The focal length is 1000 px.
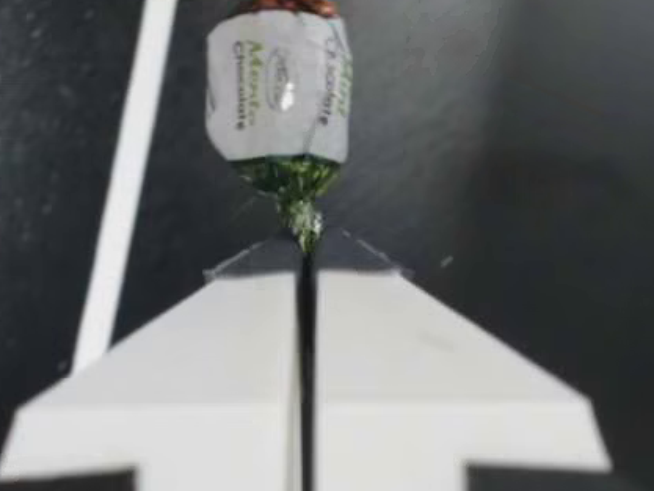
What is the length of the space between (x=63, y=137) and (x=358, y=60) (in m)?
0.104

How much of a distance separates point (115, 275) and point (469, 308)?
0.404 feet

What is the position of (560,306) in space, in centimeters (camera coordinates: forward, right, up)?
(36.3, 8.4, -2.2)

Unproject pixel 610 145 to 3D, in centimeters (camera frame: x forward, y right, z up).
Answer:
(37.5, 10.5, 3.7)

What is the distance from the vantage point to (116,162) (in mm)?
317

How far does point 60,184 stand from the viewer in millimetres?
311

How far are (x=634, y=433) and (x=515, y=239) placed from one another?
85mm

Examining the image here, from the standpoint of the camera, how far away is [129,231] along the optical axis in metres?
0.316

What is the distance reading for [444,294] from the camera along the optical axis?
34.9 centimetres

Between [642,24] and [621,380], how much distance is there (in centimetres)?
13.5

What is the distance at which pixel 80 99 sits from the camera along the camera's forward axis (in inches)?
12.40

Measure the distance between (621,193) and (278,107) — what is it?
0.278 meters

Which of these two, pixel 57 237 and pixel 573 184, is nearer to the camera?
pixel 57 237

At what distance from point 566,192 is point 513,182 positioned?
0.072 ft

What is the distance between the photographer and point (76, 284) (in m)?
0.310

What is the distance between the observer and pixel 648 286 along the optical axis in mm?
376

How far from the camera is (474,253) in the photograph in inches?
13.94

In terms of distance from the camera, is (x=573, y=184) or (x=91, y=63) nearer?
(x=91, y=63)

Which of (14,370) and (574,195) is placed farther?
(574,195)

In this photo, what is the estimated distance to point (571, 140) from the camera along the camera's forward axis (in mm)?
370

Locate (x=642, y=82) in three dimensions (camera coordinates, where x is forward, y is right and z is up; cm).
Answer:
(38.2, 11.9, 6.2)
